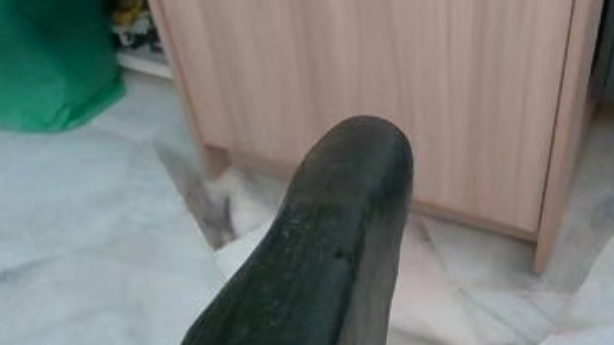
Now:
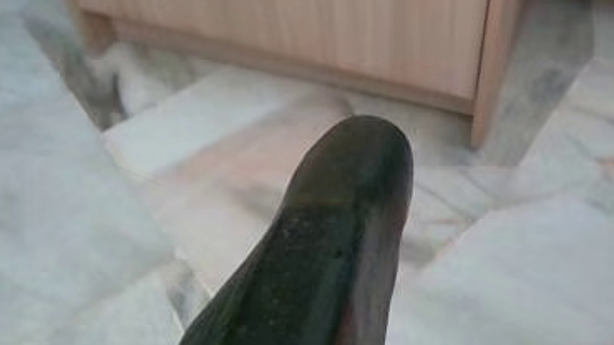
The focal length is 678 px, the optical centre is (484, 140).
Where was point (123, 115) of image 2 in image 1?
[233, 235]
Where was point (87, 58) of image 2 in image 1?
[205, 183]
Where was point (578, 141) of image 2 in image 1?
out of view
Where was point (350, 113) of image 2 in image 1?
[427, 238]
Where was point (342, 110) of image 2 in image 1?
[419, 233]
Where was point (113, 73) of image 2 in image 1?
[226, 197]
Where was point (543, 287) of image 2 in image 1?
out of view
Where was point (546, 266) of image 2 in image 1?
out of view
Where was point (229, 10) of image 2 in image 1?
hidden
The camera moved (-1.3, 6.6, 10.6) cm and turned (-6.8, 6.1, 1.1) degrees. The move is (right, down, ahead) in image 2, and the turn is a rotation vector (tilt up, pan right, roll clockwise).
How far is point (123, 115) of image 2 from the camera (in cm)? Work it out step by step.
Same point in image 1: (233, 235)
Lens distortion: small
Without the rotation = (233, 235) rotated by (6.8, -6.1, -1.1) degrees = (151, 162)
Parallax in y = 162 - 115 = 47 px
Pixels from centre = 162 - 140 = 22 px
Depth = (focal length · move down - pixels from centre · move ahead) / parallax = (678 · 6.6 - 22 · 10.6) / 47 = (4474.8 - 233.2) / 47 = 4241.6 / 47 = 90.2 cm
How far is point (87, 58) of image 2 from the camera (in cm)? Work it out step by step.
Same point in image 1: (205, 183)
Lens distortion: small
Without the rotation = (205, 183) rotated by (6.8, -6.1, -1.1) degrees = (117, 109)
Parallax in y = 109 - 58 = 51 px
Pixels from centre = 109 - 140 = -31 px
Depth = (focal length · move down - pixels from centre · move ahead) / parallax = (678 · 6.6 - (-31) · 10.6) / 51 = (4474.8 - (-328.6)) / 51 = 4803.4 / 51 = 94.2 cm
